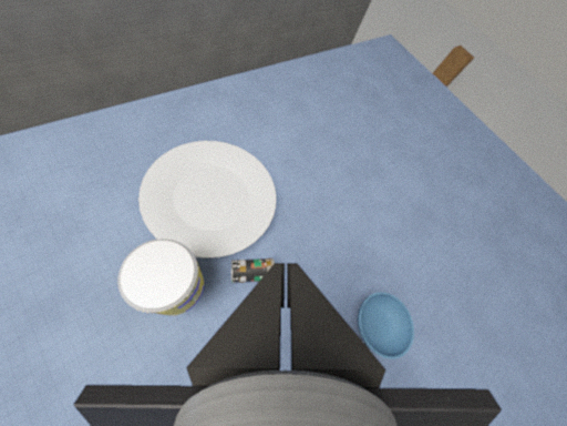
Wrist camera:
Find the depth of the battery @ [249, 270]. [cm] Answer: About 34.4cm.
Distance from the bowl @ [385, 325] to the plate @ [207, 198] (cm)? Answer: About 35.1cm.
depth check: the point at [220, 320] beyond the plate @ [207, 198]? Write 1 for yes and 0 for no. Answer: 0
